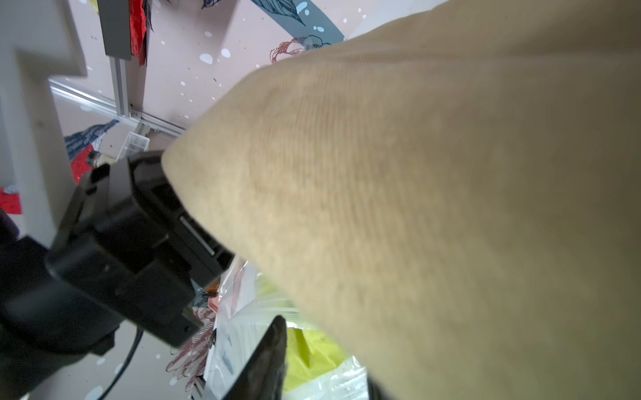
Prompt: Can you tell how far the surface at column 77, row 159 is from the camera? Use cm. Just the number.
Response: 68

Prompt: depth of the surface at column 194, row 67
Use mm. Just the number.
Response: 630

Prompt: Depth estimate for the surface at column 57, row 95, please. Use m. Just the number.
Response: 0.68

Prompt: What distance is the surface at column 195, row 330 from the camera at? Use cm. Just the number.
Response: 11

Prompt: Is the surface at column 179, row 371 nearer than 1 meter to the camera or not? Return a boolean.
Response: True

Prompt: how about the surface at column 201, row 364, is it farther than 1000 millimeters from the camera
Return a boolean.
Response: False

